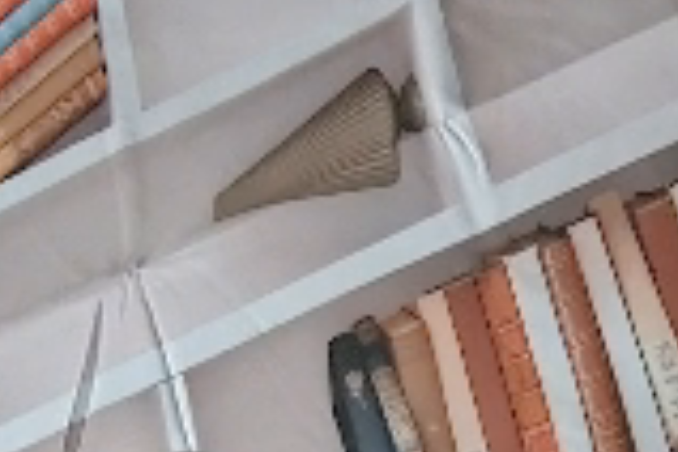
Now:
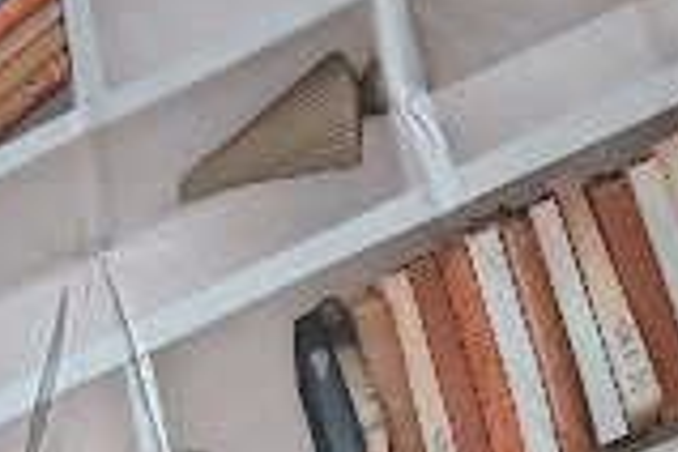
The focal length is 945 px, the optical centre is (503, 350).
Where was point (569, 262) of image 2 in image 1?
[610, 283]
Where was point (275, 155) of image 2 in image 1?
[311, 172]
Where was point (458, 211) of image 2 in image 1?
[497, 228]
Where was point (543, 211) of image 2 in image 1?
[584, 229]
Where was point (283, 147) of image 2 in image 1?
[319, 164]
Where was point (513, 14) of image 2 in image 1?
[553, 30]
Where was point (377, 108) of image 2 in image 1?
[414, 125]
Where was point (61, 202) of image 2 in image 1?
[97, 220]
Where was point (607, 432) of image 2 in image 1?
out of view
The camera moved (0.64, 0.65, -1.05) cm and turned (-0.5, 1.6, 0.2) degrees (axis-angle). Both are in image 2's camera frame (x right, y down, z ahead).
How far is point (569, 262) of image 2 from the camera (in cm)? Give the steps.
Same point in image 1: (610, 283)
Lens distortion: small, but non-square pixels can throw off triangulation
Depth ≈ 48.1 cm
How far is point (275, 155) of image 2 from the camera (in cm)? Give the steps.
Same point in image 1: (311, 172)
Lens distortion: small, but non-square pixels can throw off triangulation
Depth ≈ 54.1 cm
